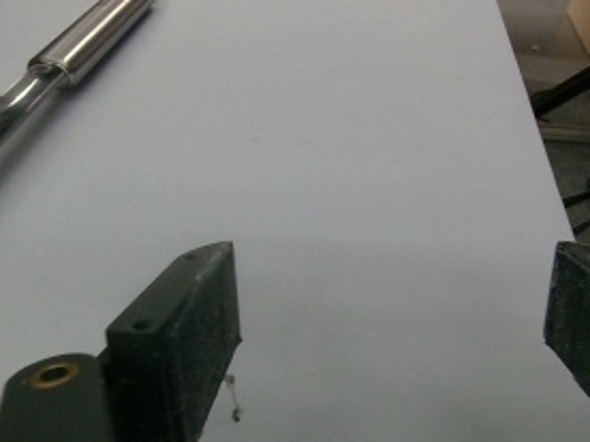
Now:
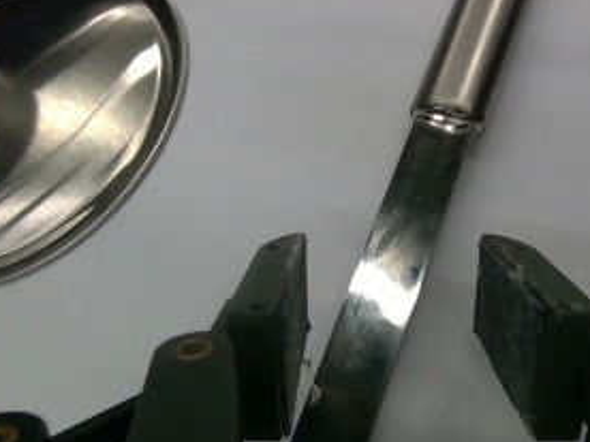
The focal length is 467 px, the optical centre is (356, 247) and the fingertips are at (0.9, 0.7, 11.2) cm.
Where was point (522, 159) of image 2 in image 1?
[114, 103]
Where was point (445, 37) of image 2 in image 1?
[79, 18]
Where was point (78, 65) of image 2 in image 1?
out of view
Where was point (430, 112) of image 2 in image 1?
[40, 67]
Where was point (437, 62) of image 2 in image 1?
[62, 34]
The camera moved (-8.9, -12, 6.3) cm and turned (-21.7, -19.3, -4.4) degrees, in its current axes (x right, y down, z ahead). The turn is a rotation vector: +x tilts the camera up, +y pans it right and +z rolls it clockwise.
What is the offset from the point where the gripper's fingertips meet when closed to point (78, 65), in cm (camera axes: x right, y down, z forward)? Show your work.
Match in image 1: out of view, so can't triangulate
Estimated depth ≈ 18.8 cm
Right of the camera = (x - centre x) × depth / focal length = (78 - 356) × 18.8 / 467 = -11.2 cm
Down from the camera = (y - centre y) × depth / focal length = (65 - 247) × 18.8 / 467 = -7.3 cm
From the fingertips = (right, down, depth) - fingertips = (-11.2, -7.3, 18.8) - (0.9, 0.7, 11.2) = (-12.1, -8.0, 7.6) cm
Would closing now pinch that exact spot? no
